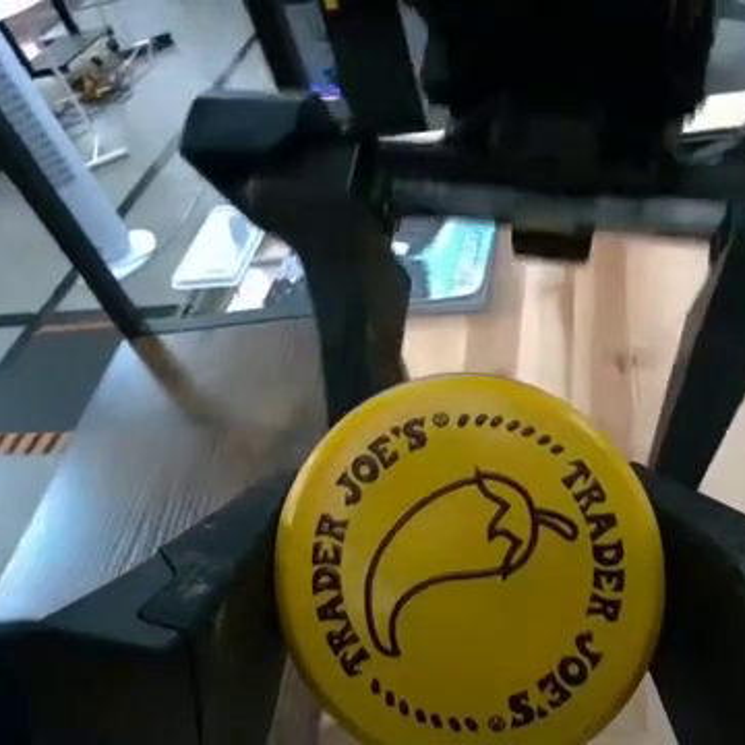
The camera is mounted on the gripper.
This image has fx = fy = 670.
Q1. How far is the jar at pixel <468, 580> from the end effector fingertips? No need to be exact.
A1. Roughly 0.03 metres.

